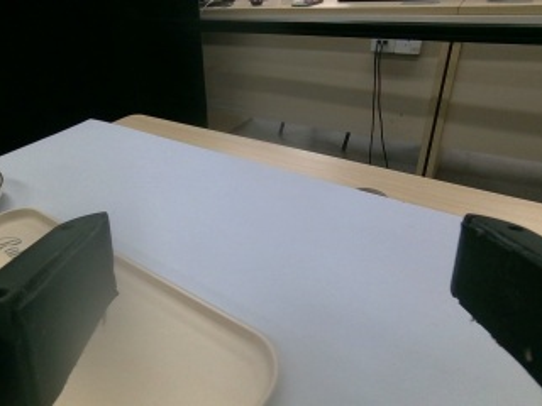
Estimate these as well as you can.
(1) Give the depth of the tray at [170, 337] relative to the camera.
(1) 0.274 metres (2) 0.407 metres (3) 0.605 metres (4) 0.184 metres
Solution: 1
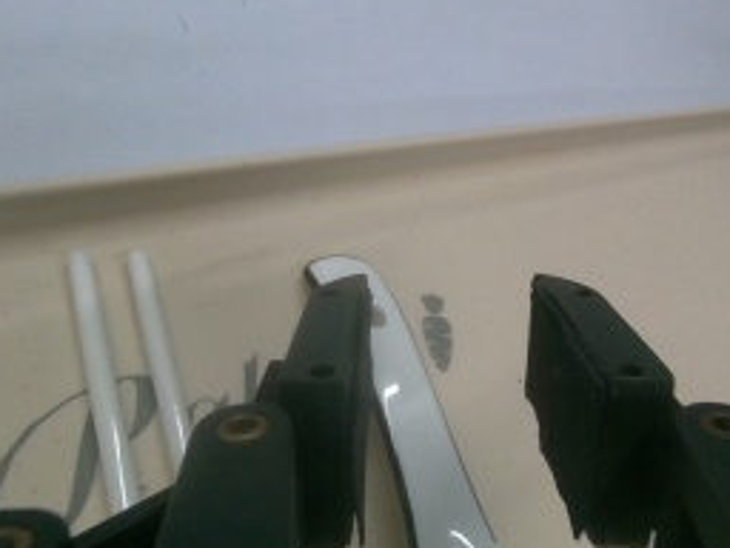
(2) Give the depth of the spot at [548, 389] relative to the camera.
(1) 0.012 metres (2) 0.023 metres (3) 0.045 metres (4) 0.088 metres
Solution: 4
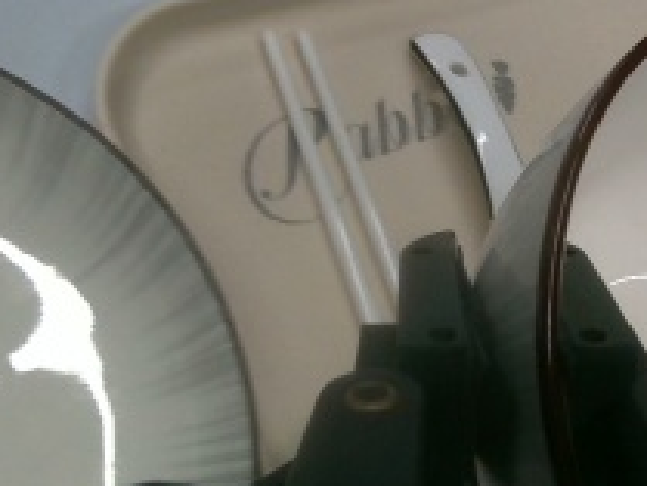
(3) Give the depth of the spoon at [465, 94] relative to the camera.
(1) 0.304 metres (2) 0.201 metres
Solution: 2
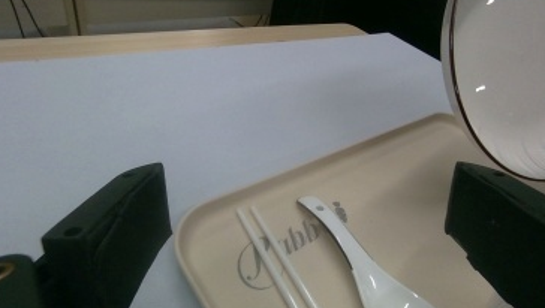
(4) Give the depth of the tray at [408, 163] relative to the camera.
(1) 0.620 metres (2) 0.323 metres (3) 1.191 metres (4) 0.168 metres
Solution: 2
